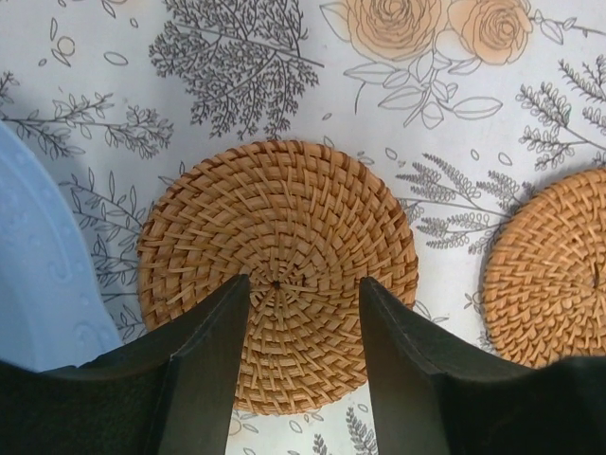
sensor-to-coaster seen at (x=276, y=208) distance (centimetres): 15
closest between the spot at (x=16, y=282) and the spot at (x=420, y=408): spot at (x=420, y=408)
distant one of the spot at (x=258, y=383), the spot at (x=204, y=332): spot at (x=258, y=383)
